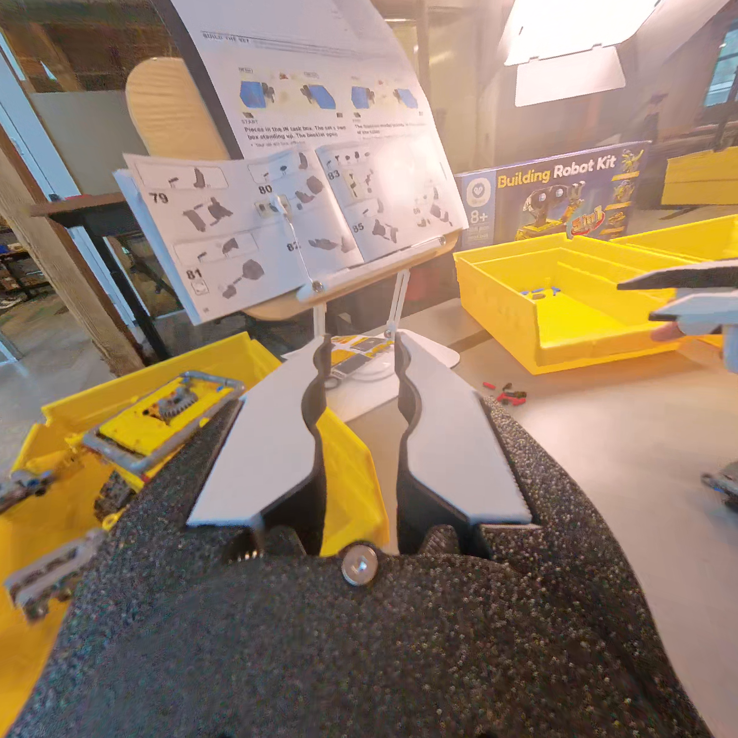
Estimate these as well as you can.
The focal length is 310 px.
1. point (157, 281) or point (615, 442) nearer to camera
point (615, 442)
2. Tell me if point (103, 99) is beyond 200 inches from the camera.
nope
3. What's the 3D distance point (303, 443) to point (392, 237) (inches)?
13.0 inches
